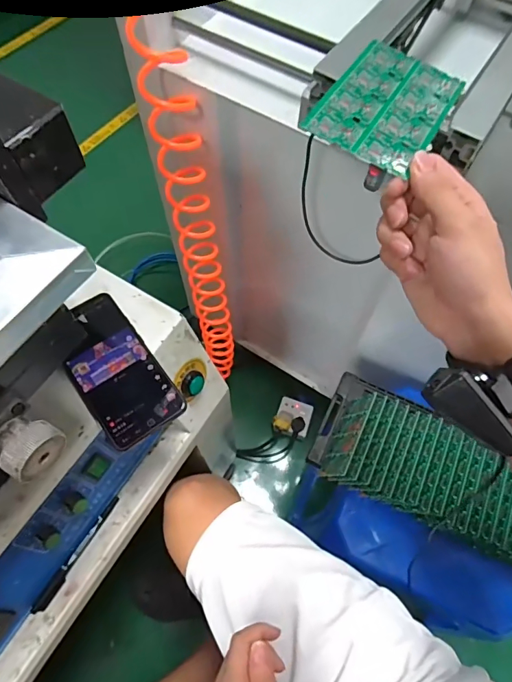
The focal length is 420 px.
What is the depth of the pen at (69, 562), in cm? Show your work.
Edge pixels: (116, 497), (35, 612)
Actual span across the line of sight ≈ 16.3 cm
Span in pixels = √((116 - 35)² + (612 - 497)²) = 141 px
Distance = focal length × actual span / span in pixels = 420 × 16.3 / 141 = 48.6 cm
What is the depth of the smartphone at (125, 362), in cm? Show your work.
Edge pixels: (69, 310), (155, 430)
Actual span across the line of sight ≈ 14.9 cm
Span in pixels = √((155 - 69)² + (430 - 310)²) = 148 px
Distance = focal length × actual span / span in pixels = 420 × 14.9 / 148 = 42.3 cm
